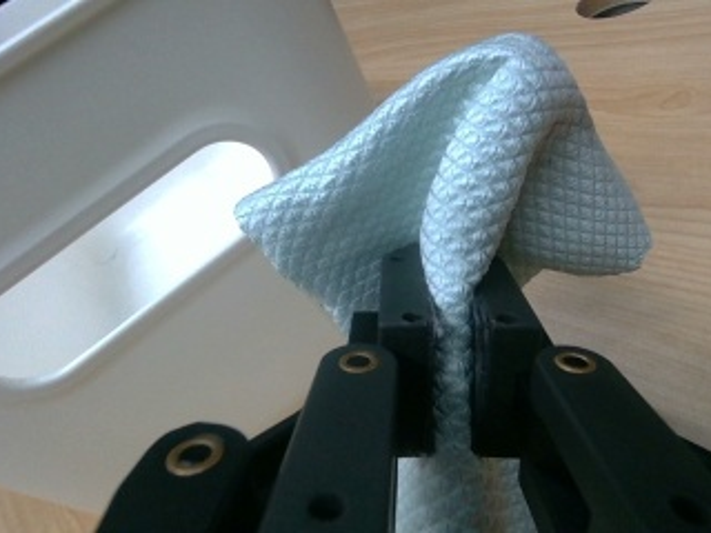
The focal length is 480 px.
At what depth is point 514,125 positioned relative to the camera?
3.27 inches

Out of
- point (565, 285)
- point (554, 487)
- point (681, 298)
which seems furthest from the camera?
point (565, 285)

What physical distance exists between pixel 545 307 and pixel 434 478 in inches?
4.44

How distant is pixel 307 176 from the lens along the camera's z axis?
9.2cm

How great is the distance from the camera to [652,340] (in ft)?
0.497

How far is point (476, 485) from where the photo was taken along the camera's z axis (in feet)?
0.268

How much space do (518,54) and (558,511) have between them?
73 mm

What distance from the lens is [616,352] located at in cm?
15.4

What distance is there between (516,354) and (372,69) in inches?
13.78

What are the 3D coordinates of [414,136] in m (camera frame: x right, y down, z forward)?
(0.011, -0.024, 0.089)

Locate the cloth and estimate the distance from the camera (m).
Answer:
[498,167], 0.085 m

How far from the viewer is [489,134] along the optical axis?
8.4 cm

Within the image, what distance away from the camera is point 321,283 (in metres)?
0.100

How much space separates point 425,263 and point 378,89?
0.288 metres

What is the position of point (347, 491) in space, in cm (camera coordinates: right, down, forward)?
(-0.1, 2.3, 4.9)

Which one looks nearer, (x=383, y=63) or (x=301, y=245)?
(x=301, y=245)

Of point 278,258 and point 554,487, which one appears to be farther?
point 278,258

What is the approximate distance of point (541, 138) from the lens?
8.6 cm
